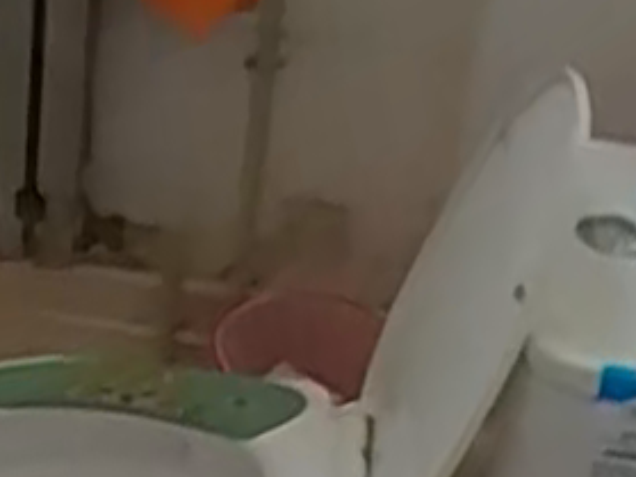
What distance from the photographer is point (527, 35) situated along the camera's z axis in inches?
56.26

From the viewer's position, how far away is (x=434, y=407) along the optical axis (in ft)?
4.533

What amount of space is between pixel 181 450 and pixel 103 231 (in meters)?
0.518

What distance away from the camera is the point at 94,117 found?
76.80 inches

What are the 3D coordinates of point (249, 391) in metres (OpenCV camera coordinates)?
(-0.066, 0.146, 1.450)

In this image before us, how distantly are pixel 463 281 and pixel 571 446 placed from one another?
0.271 meters

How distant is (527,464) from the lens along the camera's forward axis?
3.692 feet

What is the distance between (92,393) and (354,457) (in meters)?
0.260

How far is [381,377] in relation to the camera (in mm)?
1464

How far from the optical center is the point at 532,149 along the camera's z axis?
1256 mm

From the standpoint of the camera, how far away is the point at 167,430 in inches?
57.55

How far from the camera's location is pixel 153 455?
1.453 m

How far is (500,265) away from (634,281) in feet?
0.436

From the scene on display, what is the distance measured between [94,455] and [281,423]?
0.183 m

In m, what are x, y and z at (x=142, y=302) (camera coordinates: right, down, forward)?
(-0.230, 0.084, 1.968)

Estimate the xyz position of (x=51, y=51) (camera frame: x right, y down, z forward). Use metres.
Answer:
(-0.319, -0.224, 1.777)

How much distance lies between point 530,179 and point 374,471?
31.6 centimetres

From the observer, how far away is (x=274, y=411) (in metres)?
1.460
